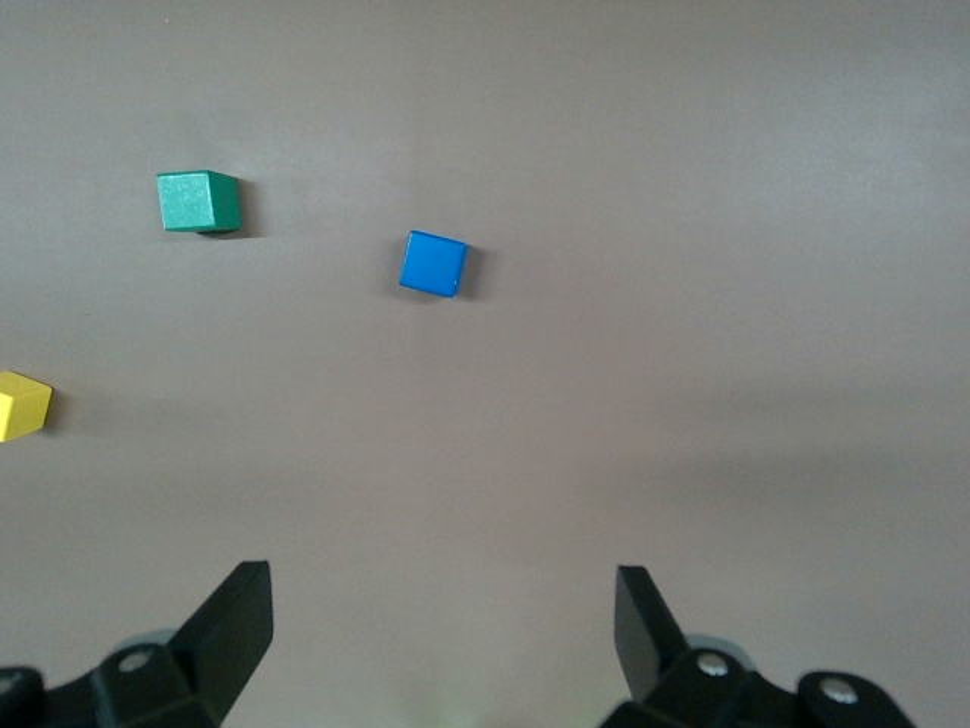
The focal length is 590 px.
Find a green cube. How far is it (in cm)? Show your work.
Location: (197, 200)
Edges: (199, 170), (199, 231)
Size in pixels = 231 − 170 = 61 px
Actual size ≈ 5.2 cm
Distance from the camera = focal length × actual size ÷ size in pixels = 590 × 5.2 ÷ 61 = 50.3 cm
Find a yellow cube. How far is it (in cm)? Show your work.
Location: (25, 398)
Edges: (26, 378), (26, 433)
Size in pixels = 433 − 378 = 55 px
Actual size ≈ 5.5 cm
Distance from the camera = focal length × actual size ÷ size in pixels = 590 × 5.5 ÷ 55 = 59.0 cm
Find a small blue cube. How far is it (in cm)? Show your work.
Location: (432, 266)
Edges: (405, 257), (461, 271)
Size in pixels = √((461 − 405)² + (271 − 257)²) = 58 px
Actual size ≈ 5.0 cm
Distance from the camera = focal length × actual size ÷ size in pixels = 590 × 5.0 ÷ 58 = 50.9 cm
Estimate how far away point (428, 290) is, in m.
0.52
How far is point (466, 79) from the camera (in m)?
0.53
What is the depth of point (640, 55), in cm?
52.1
